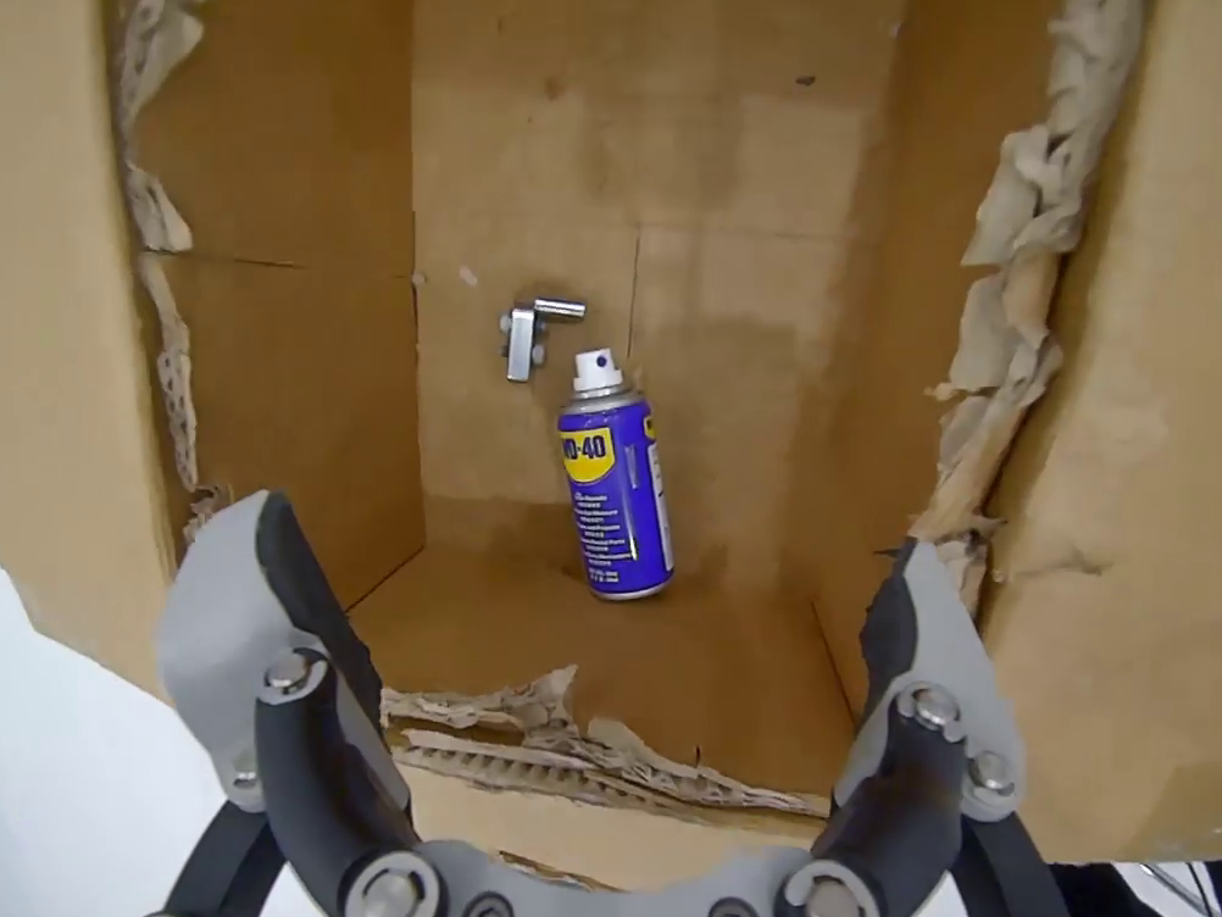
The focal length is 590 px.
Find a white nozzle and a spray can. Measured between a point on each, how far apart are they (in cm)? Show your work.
White nozzle: pixel (594, 367), depth ≈ 26.1 cm
Spray can: pixel (605, 429), depth ≈ 25.7 cm
Difference in the image plane ≈ 2.9 cm
Depth difference = 26.1 - 25.7 = 0.4 cm
Straight-line distance = sqrt(difference in the image plane^2 + depth difference^2) = sqrt(2.9^2 + 0.4^2) = 2.9 cm
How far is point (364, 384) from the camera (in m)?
0.26
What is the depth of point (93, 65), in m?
0.13
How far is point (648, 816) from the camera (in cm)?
18.3
